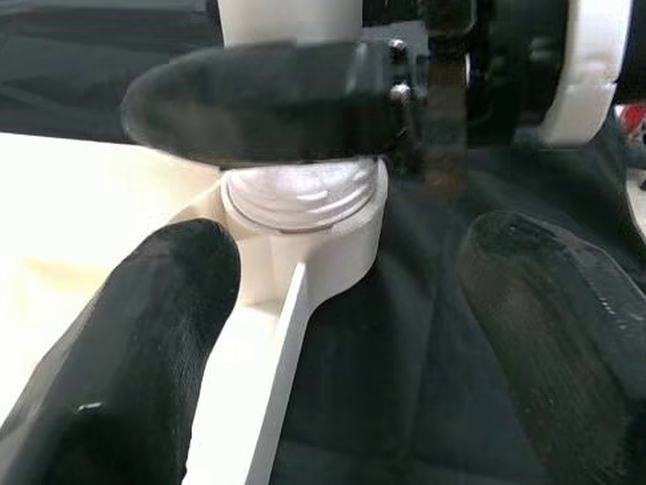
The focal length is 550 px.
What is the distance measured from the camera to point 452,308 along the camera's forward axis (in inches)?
8.25

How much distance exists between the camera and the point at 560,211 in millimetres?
243

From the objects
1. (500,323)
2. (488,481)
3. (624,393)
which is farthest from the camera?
(488,481)

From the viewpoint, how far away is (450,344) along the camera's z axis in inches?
7.88

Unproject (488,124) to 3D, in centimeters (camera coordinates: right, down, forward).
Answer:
(3.8, -2.7, 12.1)

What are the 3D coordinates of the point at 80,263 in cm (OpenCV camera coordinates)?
(-10.1, 0.9, 21.9)

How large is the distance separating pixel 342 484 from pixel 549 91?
12.9cm

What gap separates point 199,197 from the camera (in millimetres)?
204

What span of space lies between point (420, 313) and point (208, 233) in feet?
0.441

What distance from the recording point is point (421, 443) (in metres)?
0.180

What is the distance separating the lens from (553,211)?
0.243m

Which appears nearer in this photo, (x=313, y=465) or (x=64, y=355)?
(x=64, y=355)

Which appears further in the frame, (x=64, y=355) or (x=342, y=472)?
(x=342, y=472)

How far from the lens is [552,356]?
0.228ft

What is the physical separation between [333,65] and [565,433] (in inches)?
2.85

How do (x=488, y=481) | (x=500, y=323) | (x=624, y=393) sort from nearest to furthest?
(x=624, y=393) → (x=500, y=323) → (x=488, y=481)

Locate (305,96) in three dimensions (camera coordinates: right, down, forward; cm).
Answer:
(-0.3, -2.8, 10.0)

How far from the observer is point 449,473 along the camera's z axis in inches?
6.80

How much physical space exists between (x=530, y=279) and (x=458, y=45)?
57 millimetres

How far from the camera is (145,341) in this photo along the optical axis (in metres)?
0.063

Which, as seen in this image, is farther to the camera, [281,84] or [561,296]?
[281,84]

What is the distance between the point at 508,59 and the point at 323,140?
0.042m

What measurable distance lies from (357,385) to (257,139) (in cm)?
11.4
